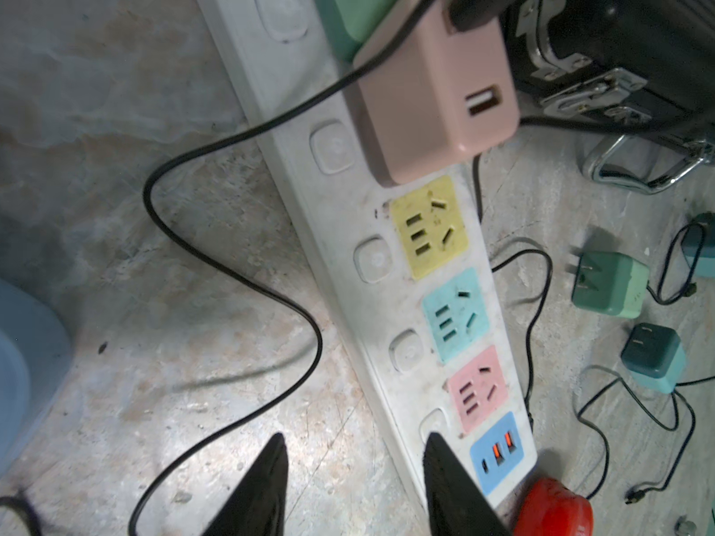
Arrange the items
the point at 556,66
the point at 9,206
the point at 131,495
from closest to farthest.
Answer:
the point at 9,206, the point at 131,495, the point at 556,66

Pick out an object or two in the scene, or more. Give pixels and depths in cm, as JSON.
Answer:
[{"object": "pink adapter", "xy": [434, 106], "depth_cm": 7.8}]

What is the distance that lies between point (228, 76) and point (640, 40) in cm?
17.3

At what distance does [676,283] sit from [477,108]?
363mm

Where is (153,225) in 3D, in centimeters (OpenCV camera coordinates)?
(-7.8, -1.5, 11.5)

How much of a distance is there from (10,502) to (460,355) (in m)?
0.182

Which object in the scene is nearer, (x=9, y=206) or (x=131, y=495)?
(x=9, y=206)

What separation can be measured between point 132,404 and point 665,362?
0.369m

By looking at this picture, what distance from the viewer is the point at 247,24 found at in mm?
96

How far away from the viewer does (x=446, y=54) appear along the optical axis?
75 mm

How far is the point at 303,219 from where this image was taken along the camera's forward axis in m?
0.114

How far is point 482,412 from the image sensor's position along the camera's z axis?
0.158 m

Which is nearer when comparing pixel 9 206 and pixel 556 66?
pixel 9 206

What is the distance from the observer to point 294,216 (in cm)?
12.3

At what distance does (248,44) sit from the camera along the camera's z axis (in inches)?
3.79

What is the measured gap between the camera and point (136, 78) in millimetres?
109

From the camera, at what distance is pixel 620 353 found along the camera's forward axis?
268mm

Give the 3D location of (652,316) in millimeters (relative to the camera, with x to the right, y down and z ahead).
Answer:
(279, 43, 285)
